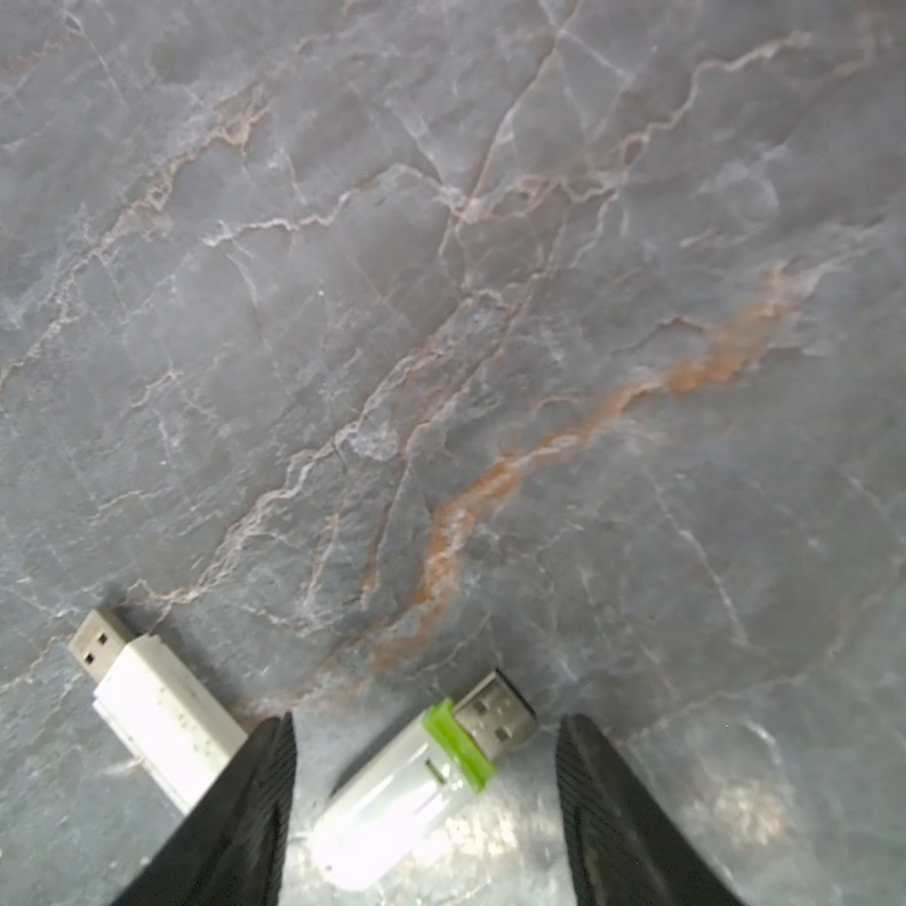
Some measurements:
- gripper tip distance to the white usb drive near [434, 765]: 7 millimeters
